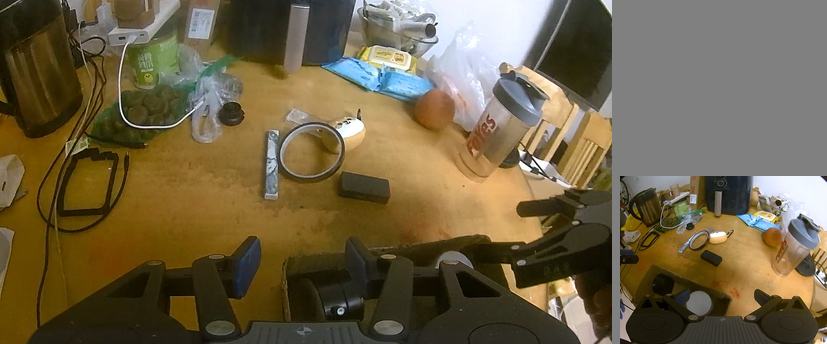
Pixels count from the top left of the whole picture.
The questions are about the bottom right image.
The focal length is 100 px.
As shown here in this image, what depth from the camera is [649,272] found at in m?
0.219

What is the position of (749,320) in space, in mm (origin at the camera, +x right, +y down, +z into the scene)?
(16, 37, 51)

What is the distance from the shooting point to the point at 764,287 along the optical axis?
26.5 centimetres

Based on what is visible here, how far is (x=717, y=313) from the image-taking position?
0.719 ft

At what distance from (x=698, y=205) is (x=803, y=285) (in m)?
0.674

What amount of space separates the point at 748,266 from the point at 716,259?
0.346 ft

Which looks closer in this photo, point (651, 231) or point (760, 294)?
point (760, 294)

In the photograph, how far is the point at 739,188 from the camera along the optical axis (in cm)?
38.2

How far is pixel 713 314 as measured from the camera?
0.217 metres

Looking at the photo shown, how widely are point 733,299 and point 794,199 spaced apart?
0.699 meters

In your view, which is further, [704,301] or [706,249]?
[706,249]

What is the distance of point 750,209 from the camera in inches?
23.17

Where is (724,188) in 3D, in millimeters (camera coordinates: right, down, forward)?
(4, -354, 389)

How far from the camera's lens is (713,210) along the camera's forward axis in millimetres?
535

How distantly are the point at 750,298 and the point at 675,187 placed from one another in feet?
2.016

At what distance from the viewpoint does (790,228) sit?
18.2 centimetres

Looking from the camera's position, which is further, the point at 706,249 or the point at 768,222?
the point at 768,222
